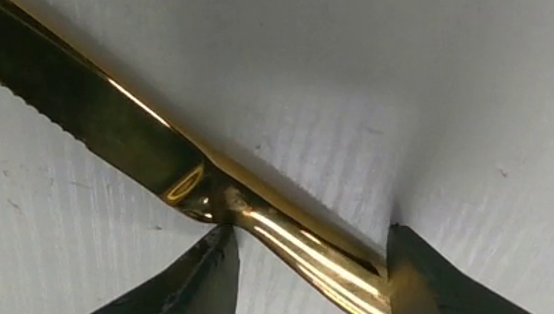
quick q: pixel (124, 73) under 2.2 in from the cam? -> No.
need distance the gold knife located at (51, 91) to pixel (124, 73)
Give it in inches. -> Around 0.7 in.
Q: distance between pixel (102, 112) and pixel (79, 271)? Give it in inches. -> Around 2.1 in.
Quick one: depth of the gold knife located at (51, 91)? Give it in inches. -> Around 5.1 in.
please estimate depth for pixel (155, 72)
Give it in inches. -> Around 4.9 in.
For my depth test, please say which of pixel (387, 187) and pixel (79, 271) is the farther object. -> Pixel (79, 271).
